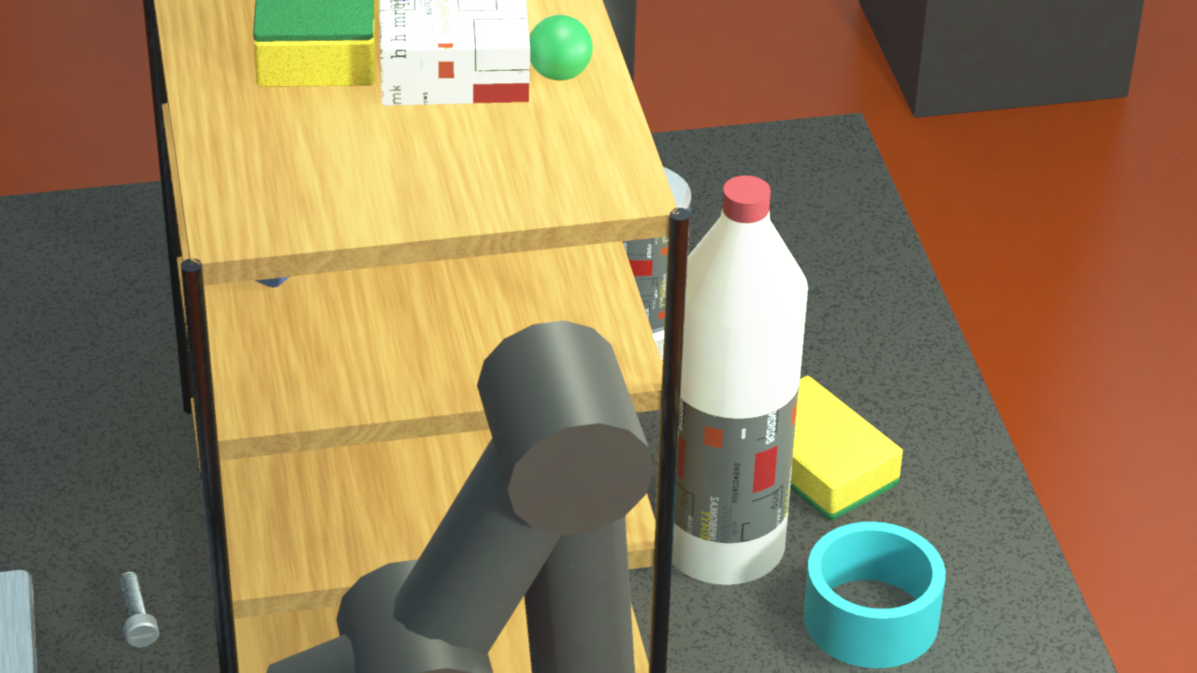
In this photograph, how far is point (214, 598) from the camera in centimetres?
170.9

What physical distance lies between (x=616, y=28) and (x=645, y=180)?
0.485 meters

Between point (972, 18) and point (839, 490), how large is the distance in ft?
5.189

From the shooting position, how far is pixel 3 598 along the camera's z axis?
190.6 cm

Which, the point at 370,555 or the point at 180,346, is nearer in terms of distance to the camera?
the point at 370,555

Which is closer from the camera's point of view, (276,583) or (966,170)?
(276,583)

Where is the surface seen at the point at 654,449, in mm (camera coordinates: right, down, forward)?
(41, 83, 2054)

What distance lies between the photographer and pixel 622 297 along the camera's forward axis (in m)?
1.744

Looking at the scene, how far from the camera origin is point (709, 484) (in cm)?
189.0

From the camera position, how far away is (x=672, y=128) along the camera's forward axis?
3.512m

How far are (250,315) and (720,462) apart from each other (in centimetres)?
34.7

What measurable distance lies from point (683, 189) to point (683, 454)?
9.96 inches

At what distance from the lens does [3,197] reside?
89.48 inches

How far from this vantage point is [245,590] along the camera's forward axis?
172.6cm

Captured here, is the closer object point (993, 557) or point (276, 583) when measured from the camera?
point (276, 583)

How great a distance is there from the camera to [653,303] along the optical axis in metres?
2.080

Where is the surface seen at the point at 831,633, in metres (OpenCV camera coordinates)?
(0.157, 0.200, 1.884)
